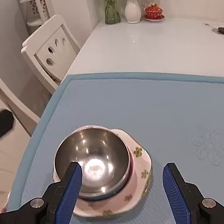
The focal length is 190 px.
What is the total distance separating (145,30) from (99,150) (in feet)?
2.478

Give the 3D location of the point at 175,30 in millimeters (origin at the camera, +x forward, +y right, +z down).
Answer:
(834, 314, -415)

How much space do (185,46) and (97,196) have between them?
69.8 centimetres

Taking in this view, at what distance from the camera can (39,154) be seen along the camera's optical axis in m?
0.432

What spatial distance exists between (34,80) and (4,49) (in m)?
0.394

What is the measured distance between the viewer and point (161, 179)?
35.2 cm

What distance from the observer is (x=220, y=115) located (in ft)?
1.418

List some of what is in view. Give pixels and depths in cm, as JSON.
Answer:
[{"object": "blue mat", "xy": [223, 116], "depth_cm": 42.9}, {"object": "floral plate", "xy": [142, 171], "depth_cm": 32.9}, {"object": "steel bowl", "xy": [92, 157], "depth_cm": 30.0}, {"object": "white dining table", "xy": [157, 47], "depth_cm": 72.7}]

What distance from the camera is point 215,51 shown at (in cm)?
67.1

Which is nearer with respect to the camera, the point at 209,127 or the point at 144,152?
the point at 144,152

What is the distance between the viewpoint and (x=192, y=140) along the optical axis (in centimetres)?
40.1

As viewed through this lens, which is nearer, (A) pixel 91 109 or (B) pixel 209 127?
(B) pixel 209 127

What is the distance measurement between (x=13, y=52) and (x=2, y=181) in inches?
36.02

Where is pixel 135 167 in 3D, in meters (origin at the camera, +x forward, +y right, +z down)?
(0.346, 0.046, 0.106)

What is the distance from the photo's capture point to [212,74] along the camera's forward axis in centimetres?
56.8

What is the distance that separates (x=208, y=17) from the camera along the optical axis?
90.2cm

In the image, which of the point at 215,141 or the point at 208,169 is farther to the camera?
the point at 215,141

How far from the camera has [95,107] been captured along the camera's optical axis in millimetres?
514
